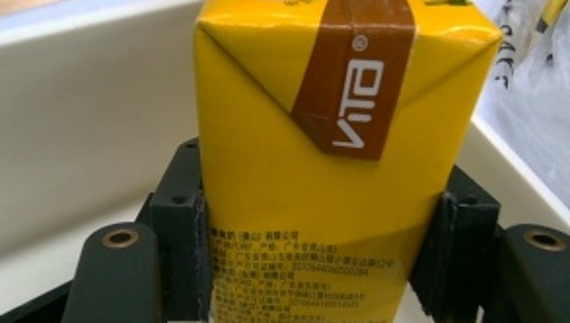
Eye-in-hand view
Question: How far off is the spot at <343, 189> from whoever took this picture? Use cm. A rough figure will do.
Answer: 8 cm

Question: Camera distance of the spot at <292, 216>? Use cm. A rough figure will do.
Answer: 8 cm

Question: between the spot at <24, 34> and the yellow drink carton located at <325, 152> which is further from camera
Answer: The spot at <24, 34>

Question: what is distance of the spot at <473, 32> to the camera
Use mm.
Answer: 62 mm

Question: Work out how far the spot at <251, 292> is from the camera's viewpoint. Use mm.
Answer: 89 mm

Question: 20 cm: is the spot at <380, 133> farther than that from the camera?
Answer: No

